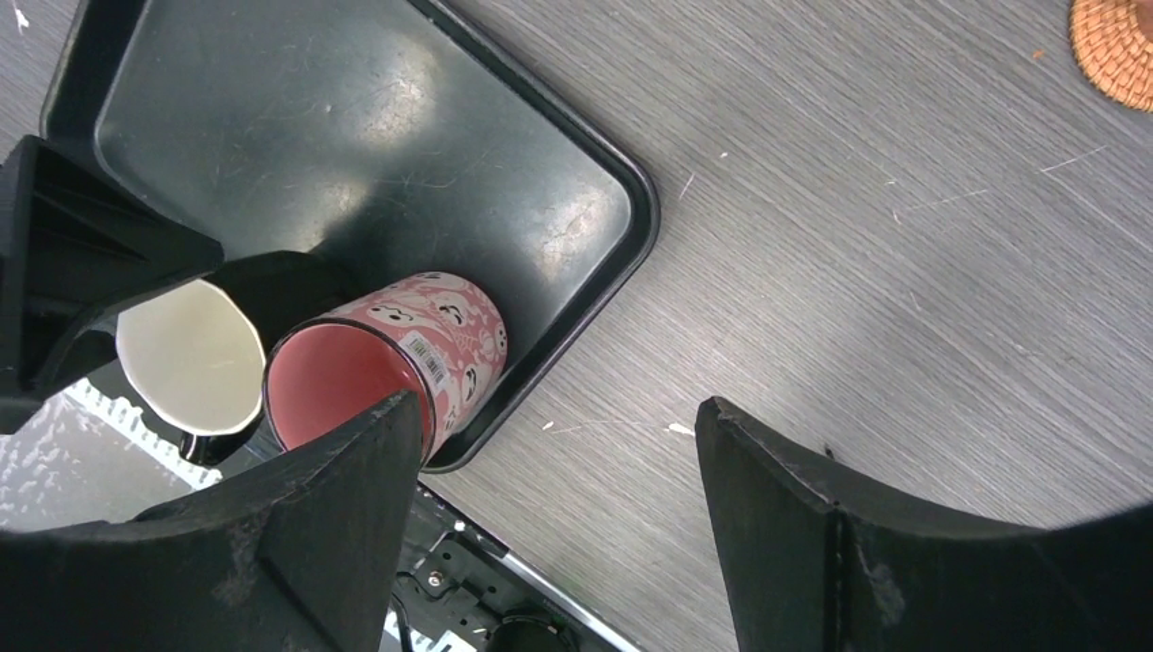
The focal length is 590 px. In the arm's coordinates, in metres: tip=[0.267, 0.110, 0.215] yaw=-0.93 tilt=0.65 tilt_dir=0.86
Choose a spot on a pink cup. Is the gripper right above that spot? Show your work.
Pink cup: at (414, 338)
Where the gripper would land: (618, 287)
Offset right in the image ≈ -0.083 m
Offset up in the image ≈ -0.011 m
Image right, in the arm's axes = (cos(yaw), sin(yaw)) = (cos(-0.93), sin(-0.93)) = (0.598, -0.802)
Image up, in the arm's axes = (-sin(yaw), cos(yaw)) = (0.802, 0.598)
Move = offset right × image right + offset up × image up = -0.083 × (0.598, -0.802) + (-0.011) × (0.802, 0.598) = (-0.058, 0.060) m
Goal = tip + move = (0.267, 0.110) + (-0.058, 0.060) = (0.209, 0.170) m
Length of the move = √((-0.058)² + 0.060²) = 0.083 m
Lined up (within 0.02 m)? 0.083 ≥ 0.02, so no
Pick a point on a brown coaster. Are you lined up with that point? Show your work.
Brown coaster: at (1111, 41)
Where the gripper would land: (618, 287)
Offset right in the image ≈ 0.222 m
Offset up in the image ≈ 0.117 m
Image right, in the arm's axes = (cos(yaw), sin(yaw)) = (cos(-0.93), sin(-0.93)) = (0.598, -0.802)
Image up, in the arm's axes = (-sin(yaw), cos(yaw)) = (0.802, 0.598)
Move = offset right × image right + offset up × image up = 0.222 × (0.598, -0.802) + 0.117 × (0.802, 0.598) = (0.227, -0.108) m
Goal = tip + move = (0.267, 0.110) + (0.227, -0.108) = (0.494, 0.002) m
Length of the move = √(0.227² + (-0.108)²) = 0.251 m
Lined up (within 0.02 m)? 0.251 ≥ 0.02, so no
